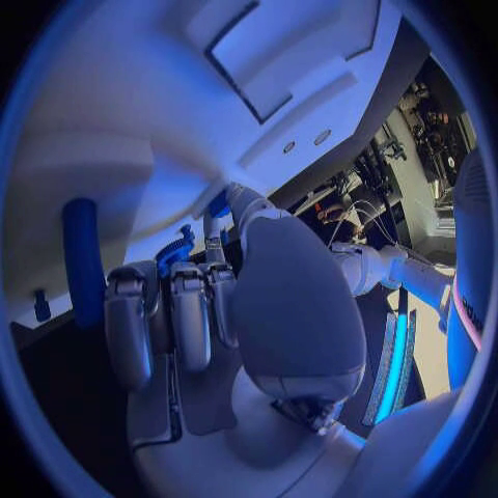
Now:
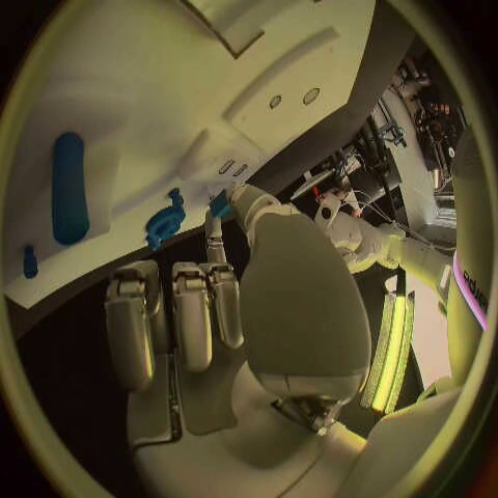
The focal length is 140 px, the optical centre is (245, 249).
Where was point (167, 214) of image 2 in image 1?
[178, 246]
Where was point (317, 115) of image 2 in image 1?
[325, 150]
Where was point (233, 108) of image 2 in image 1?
[249, 155]
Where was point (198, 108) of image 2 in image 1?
[216, 157]
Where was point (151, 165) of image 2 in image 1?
[167, 208]
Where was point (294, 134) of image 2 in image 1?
[301, 168]
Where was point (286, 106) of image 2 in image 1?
[298, 148]
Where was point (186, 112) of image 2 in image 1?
[204, 161]
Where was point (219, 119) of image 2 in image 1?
[234, 165]
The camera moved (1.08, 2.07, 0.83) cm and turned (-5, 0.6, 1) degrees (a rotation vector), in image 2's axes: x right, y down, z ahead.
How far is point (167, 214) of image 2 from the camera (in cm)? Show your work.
Match in image 1: (178, 246)
Lens distortion: too large to triangulate
Estimated depth ≈ 16.7 cm
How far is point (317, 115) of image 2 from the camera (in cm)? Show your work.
Match in image 1: (325, 150)
Lens distortion: too large to triangulate
Estimated depth ≈ 15.5 cm
